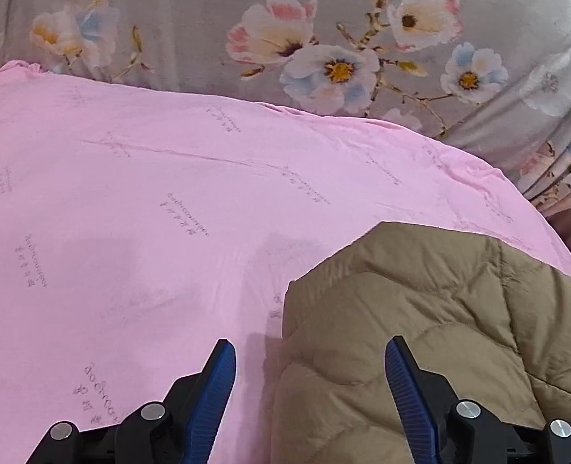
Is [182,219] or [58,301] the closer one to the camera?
[58,301]

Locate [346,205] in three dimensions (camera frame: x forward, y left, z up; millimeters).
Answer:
(554, -102, 46)

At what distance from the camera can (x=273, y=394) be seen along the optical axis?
0.958 feet

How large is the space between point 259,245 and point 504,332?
32.1 centimetres

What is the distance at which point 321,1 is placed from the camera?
21.51 inches

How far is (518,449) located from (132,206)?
48.4 cm

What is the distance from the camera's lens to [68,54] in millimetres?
606

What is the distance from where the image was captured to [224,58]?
65.6 cm

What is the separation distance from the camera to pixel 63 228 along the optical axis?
379 mm

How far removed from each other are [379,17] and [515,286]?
60.2 centimetres

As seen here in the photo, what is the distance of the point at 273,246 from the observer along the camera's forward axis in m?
0.446

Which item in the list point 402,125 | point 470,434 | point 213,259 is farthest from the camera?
point 402,125

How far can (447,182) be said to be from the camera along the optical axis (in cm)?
72.0

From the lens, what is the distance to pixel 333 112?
30.21 inches

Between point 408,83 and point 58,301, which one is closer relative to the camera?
point 58,301

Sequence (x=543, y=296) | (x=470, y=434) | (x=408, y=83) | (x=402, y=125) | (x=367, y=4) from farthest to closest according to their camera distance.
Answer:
1. (x=402, y=125)
2. (x=408, y=83)
3. (x=367, y=4)
4. (x=543, y=296)
5. (x=470, y=434)

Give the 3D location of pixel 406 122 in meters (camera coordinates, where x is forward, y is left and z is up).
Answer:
(0.760, -0.295, 0.280)

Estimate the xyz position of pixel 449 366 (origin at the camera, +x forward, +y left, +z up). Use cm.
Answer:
(17.7, -10.3, -8.3)

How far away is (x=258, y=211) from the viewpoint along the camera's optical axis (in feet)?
1.610

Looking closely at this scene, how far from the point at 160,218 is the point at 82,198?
0.134 metres

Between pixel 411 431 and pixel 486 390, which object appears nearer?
pixel 411 431

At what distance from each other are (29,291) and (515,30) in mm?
974

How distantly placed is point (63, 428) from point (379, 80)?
787 mm
